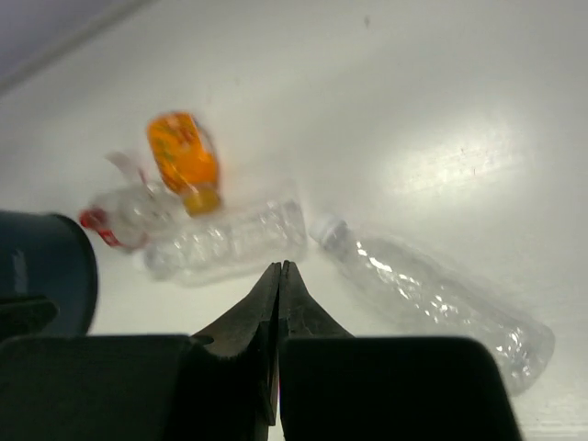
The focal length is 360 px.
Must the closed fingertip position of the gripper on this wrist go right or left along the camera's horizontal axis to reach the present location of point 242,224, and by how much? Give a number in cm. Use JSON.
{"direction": "left", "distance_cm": 5.7}

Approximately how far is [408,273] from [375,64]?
0.220 metres

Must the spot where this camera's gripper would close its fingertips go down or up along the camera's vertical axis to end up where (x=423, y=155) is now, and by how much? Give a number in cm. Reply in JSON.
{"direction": "up", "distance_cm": 8.5}

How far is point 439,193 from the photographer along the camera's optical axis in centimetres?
34.3

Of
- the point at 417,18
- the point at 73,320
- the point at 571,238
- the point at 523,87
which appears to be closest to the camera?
the point at 571,238

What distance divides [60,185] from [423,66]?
0.539 metres

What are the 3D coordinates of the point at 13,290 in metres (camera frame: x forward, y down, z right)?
(0.408, 0.077, -0.321)

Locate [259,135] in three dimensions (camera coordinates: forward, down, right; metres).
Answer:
(0.427, -0.103, -0.043)

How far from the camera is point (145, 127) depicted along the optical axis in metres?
0.501

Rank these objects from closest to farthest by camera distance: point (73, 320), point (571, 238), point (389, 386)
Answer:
1. point (389, 386)
2. point (571, 238)
3. point (73, 320)

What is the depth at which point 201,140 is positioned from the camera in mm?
424

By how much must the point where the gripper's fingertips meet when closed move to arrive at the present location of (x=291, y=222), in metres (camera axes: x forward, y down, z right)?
(0.250, -0.020, 0.001)

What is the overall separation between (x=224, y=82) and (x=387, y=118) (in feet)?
0.703

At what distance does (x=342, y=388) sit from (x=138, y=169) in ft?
1.713

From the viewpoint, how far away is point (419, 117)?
35.8cm

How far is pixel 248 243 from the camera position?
1.369 feet

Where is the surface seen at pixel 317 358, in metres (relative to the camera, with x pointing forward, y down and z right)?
(0.032, 0.012, 0.002)

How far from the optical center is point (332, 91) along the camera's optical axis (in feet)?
1.305

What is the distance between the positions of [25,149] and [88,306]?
0.313 meters

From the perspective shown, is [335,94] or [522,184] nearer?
[522,184]

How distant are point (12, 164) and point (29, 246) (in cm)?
26.0

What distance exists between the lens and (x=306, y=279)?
0.386 m

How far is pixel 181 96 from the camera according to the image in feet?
1.580

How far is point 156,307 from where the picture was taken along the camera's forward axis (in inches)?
18.05

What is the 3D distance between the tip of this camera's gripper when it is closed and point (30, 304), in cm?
19.9

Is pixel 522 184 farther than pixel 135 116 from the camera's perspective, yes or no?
No

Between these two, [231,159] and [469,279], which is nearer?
[469,279]
